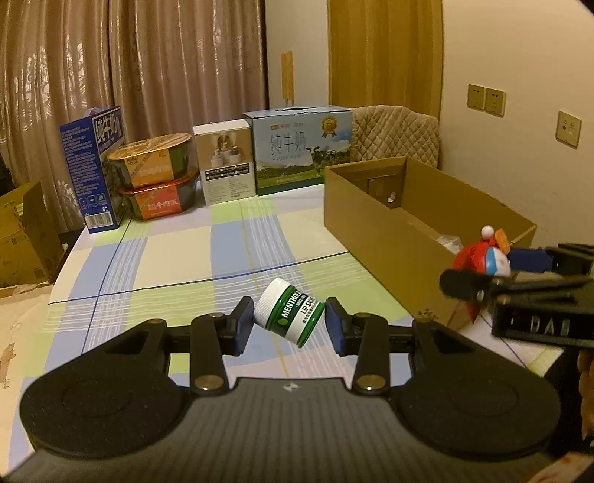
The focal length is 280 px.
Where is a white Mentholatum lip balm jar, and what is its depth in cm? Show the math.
Position in the image: (285, 311)
Edge pixels: (261, 296), (314, 327)
Size in pixels = sqrt((314 - 261)^2 + (327 - 296)^2) = 61 px
True size: about 3.1 cm
Distance = focal length * true size / size in pixels = 280 * 3.1 / 61 = 14.2 cm
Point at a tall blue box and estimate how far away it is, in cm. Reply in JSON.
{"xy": [87, 138], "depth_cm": 44.1}
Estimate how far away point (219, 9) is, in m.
1.07
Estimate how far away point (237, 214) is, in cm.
60.8
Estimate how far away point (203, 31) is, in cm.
112.0
